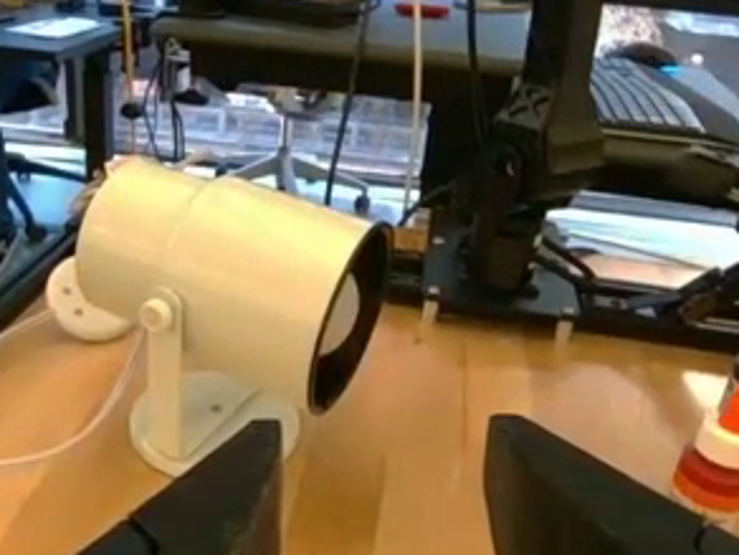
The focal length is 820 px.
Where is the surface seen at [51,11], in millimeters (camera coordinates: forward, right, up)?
(2208, -878, 733)

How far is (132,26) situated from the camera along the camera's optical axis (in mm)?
2112

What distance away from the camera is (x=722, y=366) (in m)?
0.68

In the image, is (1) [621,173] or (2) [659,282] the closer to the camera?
(2) [659,282]

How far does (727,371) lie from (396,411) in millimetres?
288

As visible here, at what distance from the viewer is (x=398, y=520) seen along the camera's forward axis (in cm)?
46.0

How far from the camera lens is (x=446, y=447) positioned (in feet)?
1.74

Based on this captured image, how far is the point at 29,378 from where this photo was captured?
0.53 meters

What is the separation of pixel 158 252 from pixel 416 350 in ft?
0.89

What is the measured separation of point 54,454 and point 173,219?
164 millimetres

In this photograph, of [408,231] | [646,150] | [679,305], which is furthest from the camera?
[646,150]

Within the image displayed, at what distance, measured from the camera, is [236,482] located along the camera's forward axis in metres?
0.08

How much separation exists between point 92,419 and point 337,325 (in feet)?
0.58

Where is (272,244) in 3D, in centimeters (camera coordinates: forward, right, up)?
(41.3, -5.0, 1.6)

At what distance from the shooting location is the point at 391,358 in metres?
0.62

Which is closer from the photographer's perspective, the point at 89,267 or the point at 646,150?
the point at 89,267

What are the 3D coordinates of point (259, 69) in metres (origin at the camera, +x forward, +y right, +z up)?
(1.015, -0.139, 0.256)

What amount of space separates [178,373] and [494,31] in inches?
31.07

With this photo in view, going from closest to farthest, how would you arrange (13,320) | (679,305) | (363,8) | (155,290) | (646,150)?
(155,290), (13,320), (679,305), (646,150), (363,8)

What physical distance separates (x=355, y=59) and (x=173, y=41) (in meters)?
0.24

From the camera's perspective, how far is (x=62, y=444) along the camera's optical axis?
1.562 ft

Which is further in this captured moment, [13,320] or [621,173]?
[621,173]

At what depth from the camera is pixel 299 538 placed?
436mm
